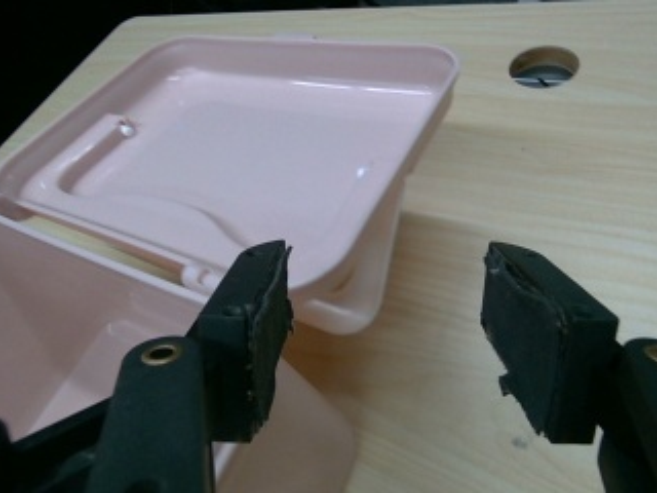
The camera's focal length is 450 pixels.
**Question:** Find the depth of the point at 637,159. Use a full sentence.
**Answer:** From the viewpoint of this photo, the point at 637,159 is 0.265 meters away.

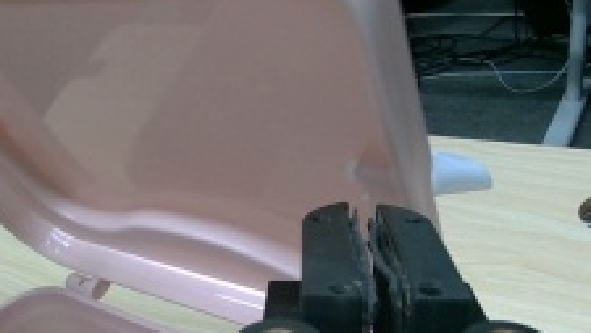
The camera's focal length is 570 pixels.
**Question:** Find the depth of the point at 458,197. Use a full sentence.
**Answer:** From the viewpoint of this photo, the point at 458,197 is 0.468 meters away.

